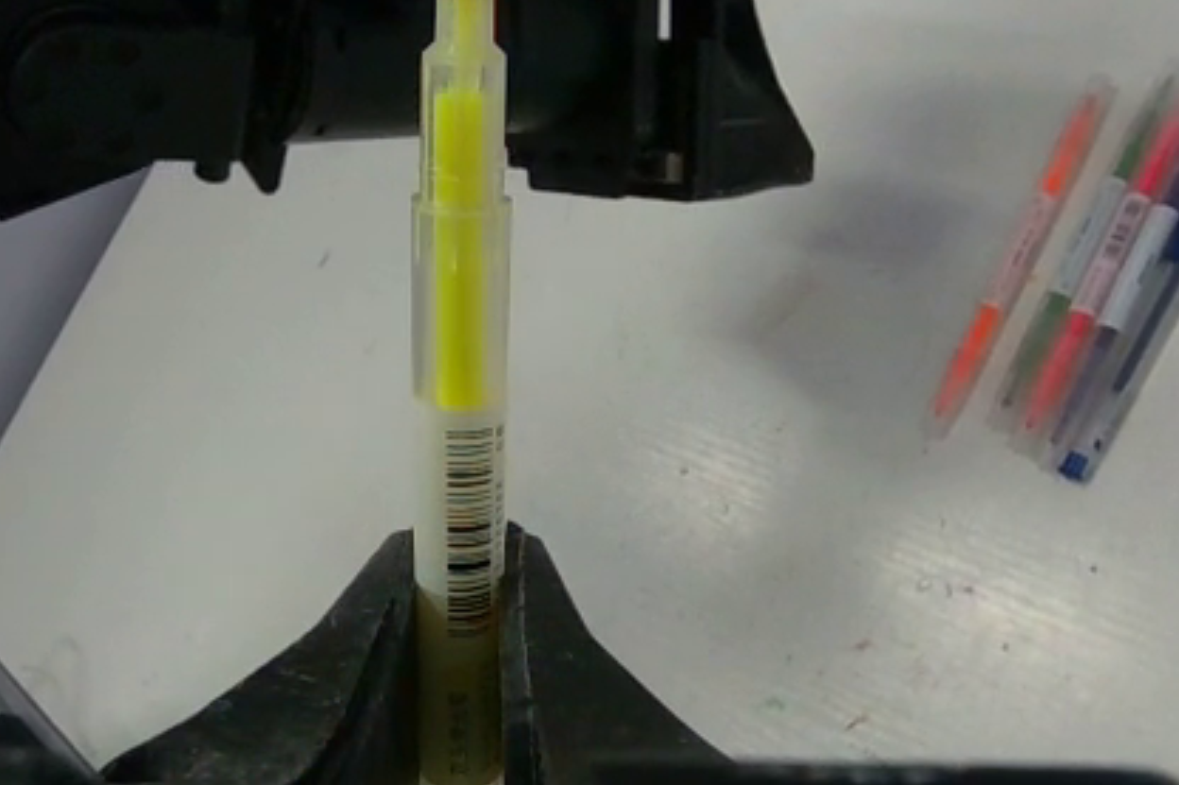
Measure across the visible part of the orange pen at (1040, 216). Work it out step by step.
Actual size ~ 15.2 cm
Opposite edges: (936, 434), (1105, 81)
Size in the image = sqrt((1105 - 936)**2 + (434 - 81)**2) = 391 px
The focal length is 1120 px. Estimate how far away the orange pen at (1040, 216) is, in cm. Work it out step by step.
Distance from the camera = focal length * actual size / size in the image = 1120 * 15.2 / 391 = 43.5 cm
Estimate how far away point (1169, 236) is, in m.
0.386
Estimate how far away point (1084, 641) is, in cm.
36.2
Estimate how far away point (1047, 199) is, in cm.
41.9
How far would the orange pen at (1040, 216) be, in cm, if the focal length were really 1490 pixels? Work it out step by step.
Distance from the camera = focal length * actual size / size in the image = 1490 * 15.2 / 391 = 57.9 cm
